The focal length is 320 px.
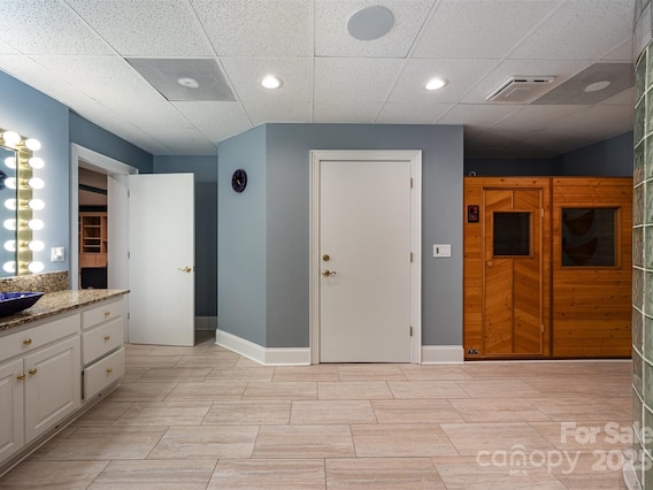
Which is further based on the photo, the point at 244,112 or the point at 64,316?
the point at 244,112

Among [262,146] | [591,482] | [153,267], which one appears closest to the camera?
[591,482]

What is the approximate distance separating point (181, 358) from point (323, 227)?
6.88 ft

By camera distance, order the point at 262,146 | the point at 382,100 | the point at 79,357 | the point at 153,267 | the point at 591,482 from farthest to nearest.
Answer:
the point at 153,267
the point at 262,146
the point at 382,100
the point at 79,357
the point at 591,482

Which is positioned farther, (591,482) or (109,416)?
(109,416)

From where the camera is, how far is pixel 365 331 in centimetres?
327

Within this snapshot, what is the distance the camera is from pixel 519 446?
2007mm

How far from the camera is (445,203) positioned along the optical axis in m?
3.33

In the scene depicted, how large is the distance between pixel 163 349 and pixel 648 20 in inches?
183

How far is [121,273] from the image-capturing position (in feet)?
12.6

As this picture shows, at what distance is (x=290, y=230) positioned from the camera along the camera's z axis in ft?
10.5

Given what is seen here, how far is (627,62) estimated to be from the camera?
2.24m

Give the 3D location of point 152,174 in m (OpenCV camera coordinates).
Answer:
(-2.30, -0.93, 4.04)

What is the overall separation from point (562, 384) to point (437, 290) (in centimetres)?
129

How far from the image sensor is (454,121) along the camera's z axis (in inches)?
127

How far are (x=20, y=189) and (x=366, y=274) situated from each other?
9.81 ft

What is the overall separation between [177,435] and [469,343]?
9.22 ft

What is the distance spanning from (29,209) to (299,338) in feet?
8.32

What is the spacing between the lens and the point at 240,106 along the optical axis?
2.78 metres

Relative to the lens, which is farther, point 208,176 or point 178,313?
point 208,176

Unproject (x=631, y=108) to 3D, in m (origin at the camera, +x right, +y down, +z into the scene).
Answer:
(2.80, -1.25, 3.04)

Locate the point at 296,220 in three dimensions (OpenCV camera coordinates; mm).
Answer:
(-318, -253, 3211)

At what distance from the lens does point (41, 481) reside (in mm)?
1594
